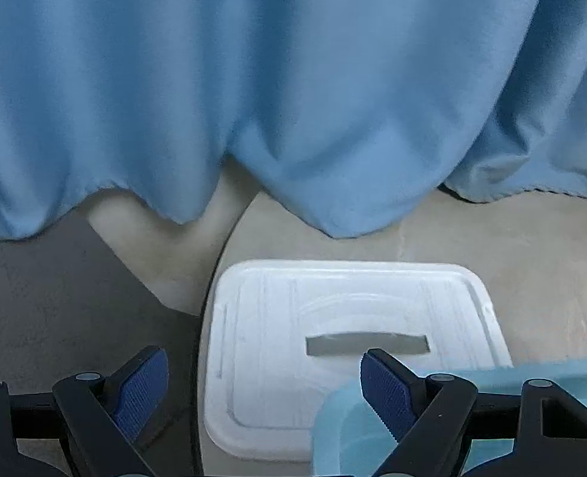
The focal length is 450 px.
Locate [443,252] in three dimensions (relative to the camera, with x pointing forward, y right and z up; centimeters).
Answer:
(58.8, 20.2, -1.9)

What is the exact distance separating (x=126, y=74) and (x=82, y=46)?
7.4cm

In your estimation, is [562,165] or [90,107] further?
[562,165]

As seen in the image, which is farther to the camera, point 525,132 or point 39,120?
point 525,132

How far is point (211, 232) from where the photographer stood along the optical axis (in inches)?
32.16

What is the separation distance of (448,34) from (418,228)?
268 mm

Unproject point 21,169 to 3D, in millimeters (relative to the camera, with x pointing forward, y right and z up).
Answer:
(521, -362, 95)

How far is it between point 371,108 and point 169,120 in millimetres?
265

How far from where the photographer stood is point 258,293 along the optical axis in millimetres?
498

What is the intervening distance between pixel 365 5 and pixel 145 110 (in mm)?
316

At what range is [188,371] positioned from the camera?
753 millimetres

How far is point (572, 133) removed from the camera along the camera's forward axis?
0.66 metres

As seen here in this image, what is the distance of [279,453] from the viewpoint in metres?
0.36

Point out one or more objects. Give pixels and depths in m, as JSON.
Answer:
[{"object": "white lid", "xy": [350, 349], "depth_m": 0.449}]

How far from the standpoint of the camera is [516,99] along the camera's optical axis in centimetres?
58.9

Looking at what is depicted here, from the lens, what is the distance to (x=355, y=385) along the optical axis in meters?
0.24

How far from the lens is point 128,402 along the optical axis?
10.0cm

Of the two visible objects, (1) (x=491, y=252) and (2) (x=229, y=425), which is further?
(1) (x=491, y=252)
